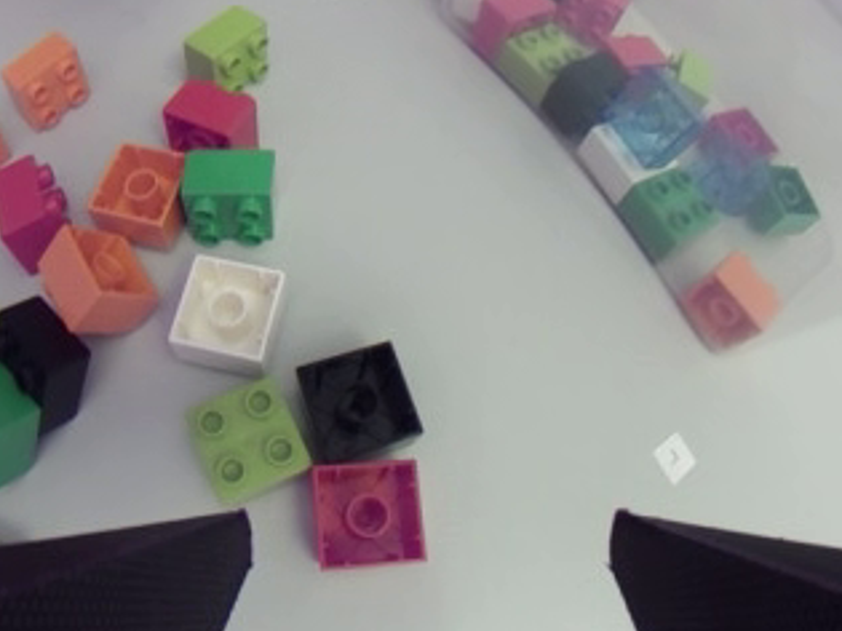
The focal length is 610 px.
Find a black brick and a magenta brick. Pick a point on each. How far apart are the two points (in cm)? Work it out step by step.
Black brick: at (348, 399), depth ≈ 19.2 cm
Magenta brick: at (364, 509), depth ≈ 18.5 cm
Difference across the image ≈ 3.4 cm
Depth difference = 19.2 - 18.5 = 0.7 cm
Distance = √(difference across the image² + depth difference²) = √(3.4² + 0.7²) = 3.5 cm
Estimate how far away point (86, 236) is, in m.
0.18
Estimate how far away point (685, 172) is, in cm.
20.4
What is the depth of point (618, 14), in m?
0.18
